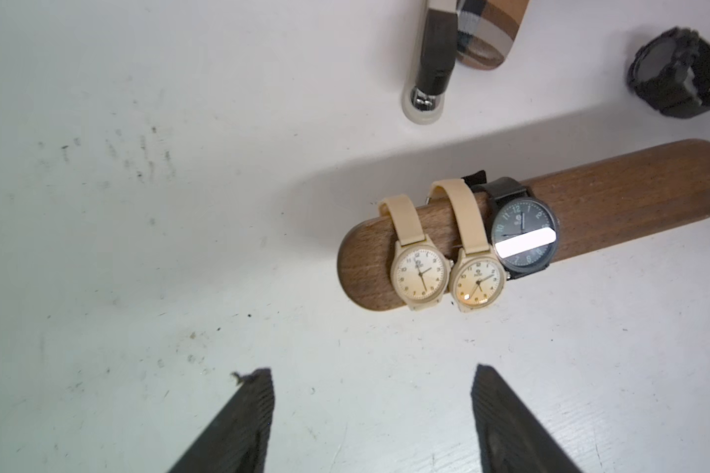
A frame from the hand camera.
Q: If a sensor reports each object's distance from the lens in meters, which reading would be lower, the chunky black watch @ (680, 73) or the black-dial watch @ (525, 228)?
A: The black-dial watch
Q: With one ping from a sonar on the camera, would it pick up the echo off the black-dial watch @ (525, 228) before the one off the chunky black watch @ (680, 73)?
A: Yes
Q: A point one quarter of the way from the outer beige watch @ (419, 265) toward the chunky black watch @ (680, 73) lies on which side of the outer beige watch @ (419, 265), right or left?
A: Right
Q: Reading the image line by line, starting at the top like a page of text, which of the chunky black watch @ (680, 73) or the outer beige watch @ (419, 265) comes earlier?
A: The chunky black watch
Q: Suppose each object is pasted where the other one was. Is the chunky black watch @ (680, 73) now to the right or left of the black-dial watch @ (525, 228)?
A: Left
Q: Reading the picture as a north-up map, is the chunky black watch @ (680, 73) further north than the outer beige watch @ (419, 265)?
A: Yes
